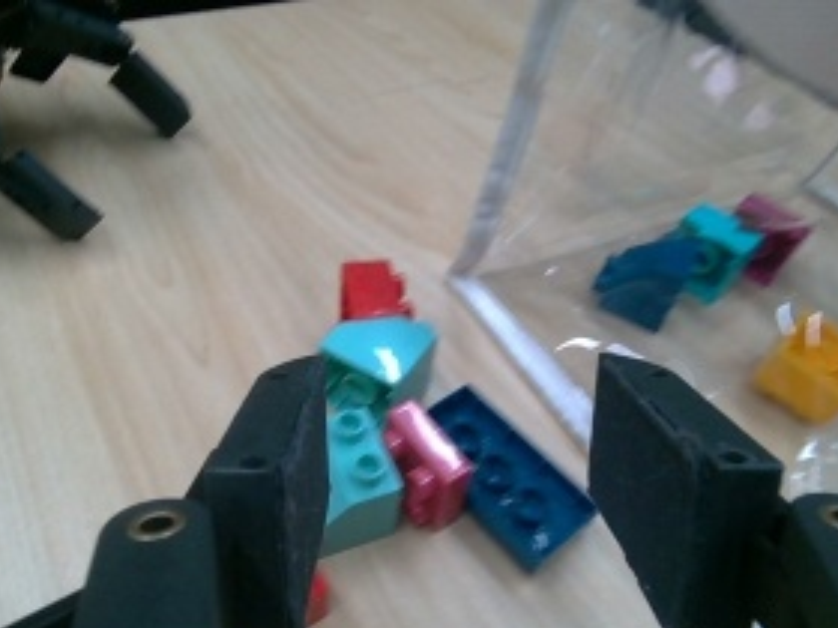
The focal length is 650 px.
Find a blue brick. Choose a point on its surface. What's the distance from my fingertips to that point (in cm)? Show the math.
Where the fingertips would meet: at (457, 397), depth ≈ 11.2 cm
Blue brick: at (531, 509), depth ≈ 21.1 cm
Forward = object depth - fingertip depth = 21.1 - 11.2 = 9.9 cm
Right of the fingertips ≈ 3.2 cm
Down from the fingertips ≈ 4.2 cm
Total distance = √(forward² + right² + down²) = √(9.9² + 3.2² + 4.2²) = 11.2 cm
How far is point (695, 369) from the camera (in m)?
0.272
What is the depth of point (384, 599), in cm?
19.6
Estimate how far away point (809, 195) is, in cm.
37.5
